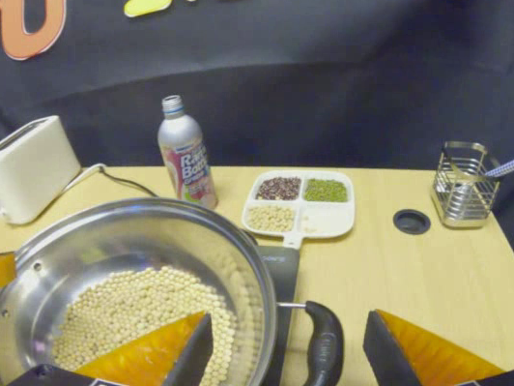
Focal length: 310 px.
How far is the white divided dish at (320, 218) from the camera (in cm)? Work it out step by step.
Physical span ≈ 16.0 cm
Edges: (243, 209), (355, 209)
Span in the image = 355 - 243 = 112 px
Depth = focal length · physical span / span in the image = 310 · 16.0 / 112 = 44.3 cm
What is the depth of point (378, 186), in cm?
47.9
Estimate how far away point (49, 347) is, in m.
0.198
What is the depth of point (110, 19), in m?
0.495
